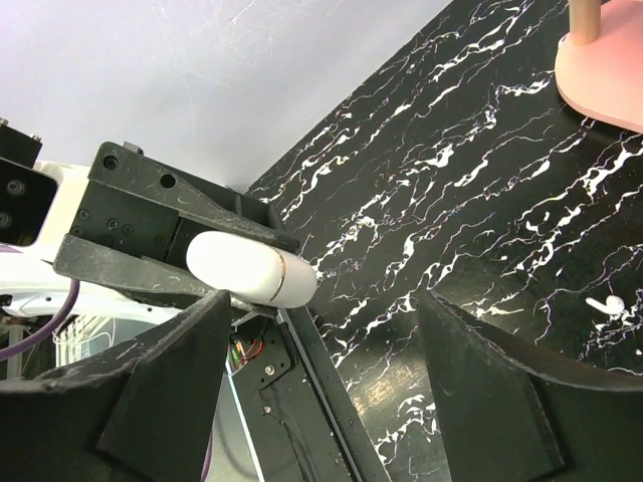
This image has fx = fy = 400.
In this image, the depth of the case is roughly 145mm.
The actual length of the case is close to 56mm.
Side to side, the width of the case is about 23mm.
